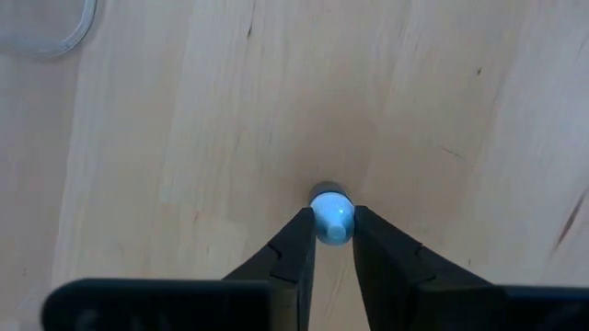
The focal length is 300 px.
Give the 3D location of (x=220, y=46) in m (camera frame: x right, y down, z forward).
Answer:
(-0.037, -0.059, 0.144)

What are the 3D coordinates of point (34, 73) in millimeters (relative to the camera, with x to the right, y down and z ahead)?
(-128, -47, 144)

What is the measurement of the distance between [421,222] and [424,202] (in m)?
0.011

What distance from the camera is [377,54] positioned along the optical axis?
0.144 meters

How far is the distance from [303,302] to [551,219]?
0.157 m

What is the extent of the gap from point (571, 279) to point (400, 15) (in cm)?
16.3

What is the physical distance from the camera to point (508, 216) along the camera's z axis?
0.152 metres

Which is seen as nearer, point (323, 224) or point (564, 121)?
point (323, 224)

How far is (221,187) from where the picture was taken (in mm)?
151

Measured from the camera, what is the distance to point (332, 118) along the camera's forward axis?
0.147m

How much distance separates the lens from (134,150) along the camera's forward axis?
0.149m

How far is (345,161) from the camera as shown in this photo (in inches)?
5.89

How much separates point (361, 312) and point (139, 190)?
0.131 metres

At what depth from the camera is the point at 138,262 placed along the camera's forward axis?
0.507 feet

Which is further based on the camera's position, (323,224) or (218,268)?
(218,268)

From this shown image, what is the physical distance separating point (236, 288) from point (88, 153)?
15.2 cm

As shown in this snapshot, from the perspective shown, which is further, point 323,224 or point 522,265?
point 522,265

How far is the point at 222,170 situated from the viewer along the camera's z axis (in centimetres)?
15.0

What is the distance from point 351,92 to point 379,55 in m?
0.022

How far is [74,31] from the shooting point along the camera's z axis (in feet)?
0.467

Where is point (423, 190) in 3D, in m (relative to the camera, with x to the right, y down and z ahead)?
(0.064, 0.011, 0.151)
